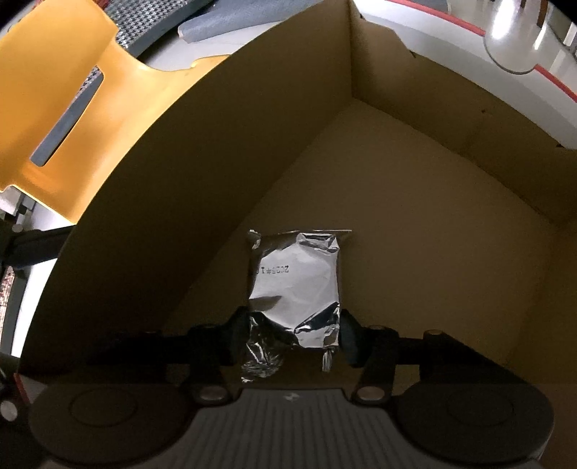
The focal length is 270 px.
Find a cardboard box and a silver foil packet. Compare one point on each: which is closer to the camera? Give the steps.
Cardboard box: pixel (323, 124), depth ~ 20.7 cm
Silver foil packet: pixel (293, 274), depth ~ 13.9 cm
Compare the depths: 13.9 < 20.7
Closer to the camera: silver foil packet
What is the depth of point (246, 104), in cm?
13.5
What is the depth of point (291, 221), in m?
0.19
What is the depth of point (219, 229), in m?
0.18
